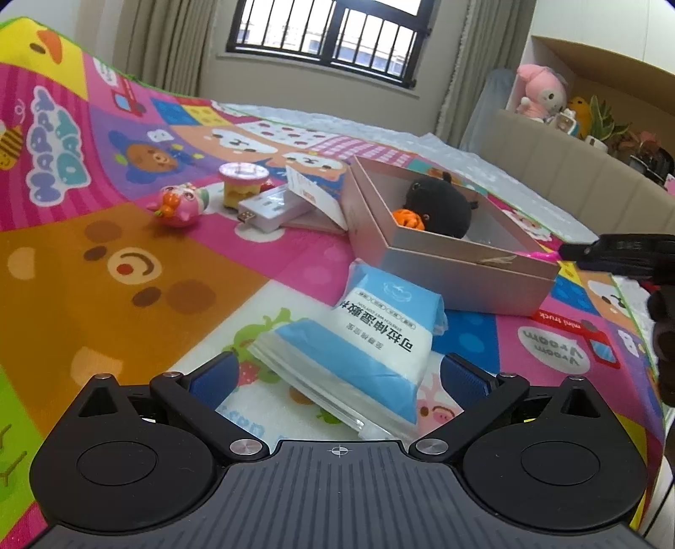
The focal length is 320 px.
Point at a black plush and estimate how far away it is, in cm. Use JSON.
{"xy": [438, 203], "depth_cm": 34.7}
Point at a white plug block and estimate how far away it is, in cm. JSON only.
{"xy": [274, 209], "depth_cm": 29.8}
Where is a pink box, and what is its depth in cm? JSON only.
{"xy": [464, 275], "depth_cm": 23.9}
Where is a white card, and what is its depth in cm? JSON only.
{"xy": [311, 194], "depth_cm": 31.8}
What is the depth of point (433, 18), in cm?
164.8
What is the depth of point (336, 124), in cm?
101.6
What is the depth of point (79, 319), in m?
0.151
